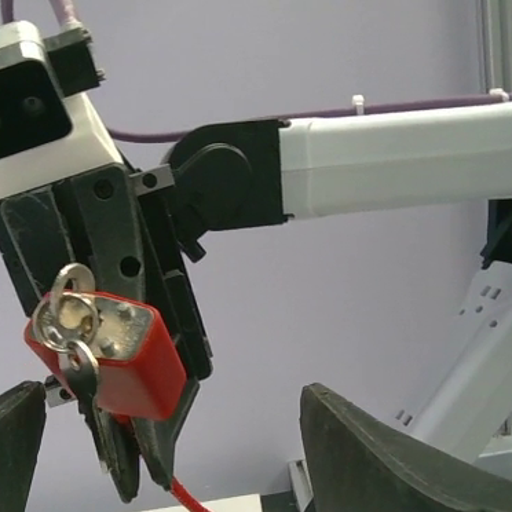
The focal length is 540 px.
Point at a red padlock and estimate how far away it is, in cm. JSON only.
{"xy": [142, 373], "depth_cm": 12.1}
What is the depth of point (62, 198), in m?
0.207
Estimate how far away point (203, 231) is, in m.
0.284
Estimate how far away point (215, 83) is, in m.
0.604
